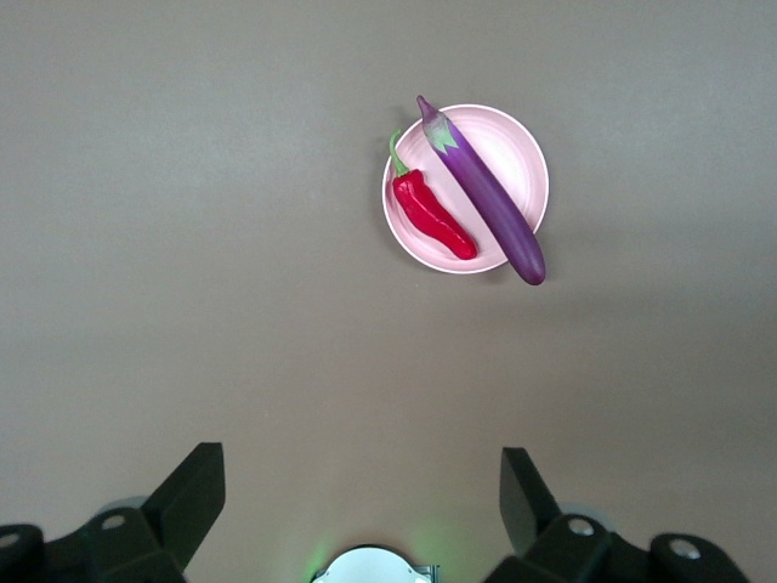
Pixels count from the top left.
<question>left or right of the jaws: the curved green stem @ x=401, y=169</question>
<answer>Right.</answer>
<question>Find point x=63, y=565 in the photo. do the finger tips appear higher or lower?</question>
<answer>Higher.</answer>
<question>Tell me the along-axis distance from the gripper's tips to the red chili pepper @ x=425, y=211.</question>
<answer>40.2 centimeters.</answer>
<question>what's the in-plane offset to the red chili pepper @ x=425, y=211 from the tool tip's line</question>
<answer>Right: 4.9 centimeters, up: 12.7 centimeters.</answer>
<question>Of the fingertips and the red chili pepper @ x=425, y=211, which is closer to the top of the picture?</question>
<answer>The red chili pepper @ x=425, y=211.</answer>
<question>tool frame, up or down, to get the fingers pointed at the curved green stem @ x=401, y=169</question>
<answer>Up.</answer>
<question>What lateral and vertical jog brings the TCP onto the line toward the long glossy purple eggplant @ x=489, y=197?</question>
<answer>Right: 11.8 centimeters, up: 14.1 centimeters.</answer>
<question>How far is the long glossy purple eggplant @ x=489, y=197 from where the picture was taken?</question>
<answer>52.3 centimeters.</answer>
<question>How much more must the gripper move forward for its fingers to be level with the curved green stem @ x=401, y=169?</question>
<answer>40.0 centimeters.</answer>
